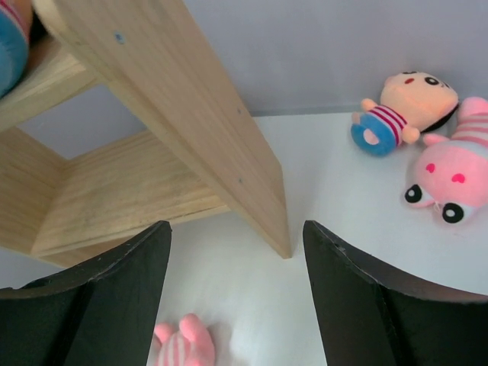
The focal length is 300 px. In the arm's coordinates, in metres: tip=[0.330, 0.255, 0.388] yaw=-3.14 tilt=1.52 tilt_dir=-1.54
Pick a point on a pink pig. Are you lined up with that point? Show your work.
Pink pig: pixel (451, 168)
Going straight down, the gripper lands at: (350, 340)
Error right in the image ≈ 0.186 m
Error up in the image ≈ 0.187 m
Image right, in the arm's axes = (cos(yaw), sin(yaw)) = (cos(-3.14), sin(-3.14)) = (-1.000, -0.002)
Image up, in the arm's axes = (-sin(yaw), cos(yaw)) = (0.002, -1.000)
Move = error right × image right + error up × image up = 0.186 × (-1.000, -0.002) + 0.187 × (0.002, -1.000) = (-0.186, -0.187) m
Target = tip + move = (0.330, 0.255) + (-0.186, -0.187) = (0.144, 0.068) m
Length of the move = √((-0.186)² + (-0.187)²) = 0.264 m
Lined up (within 0.02 m)? 0.264 ≥ 0.02, so no
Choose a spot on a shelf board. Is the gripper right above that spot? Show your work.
Shelf board: pixel (55, 76)
Going straight down, the gripper lands at: (350, 340)
Error right in the image ≈ -0.123 m
Error up in the image ≈ 0.124 m
Image right, in the arm's axes = (cos(yaw), sin(yaw)) = (cos(-3.14), sin(-3.14)) = (-1.000, -0.002)
Image up, in the arm's axes = (-sin(yaw), cos(yaw)) = (0.002, -1.000)
Move = error right × image right + error up × image up = -0.123 × (-1.000, -0.002) + 0.124 × (0.002, -1.000) = (0.123, -0.124) m
Target = tip + move = (0.330, 0.255) + (0.123, -0.124) = (0.453, 0.131) m
Length of the move = √(0.123² + (-0.124)²) = 0.175 m
Lined up (within 0.02 m)? 0.175 ≥ 0.02, so no
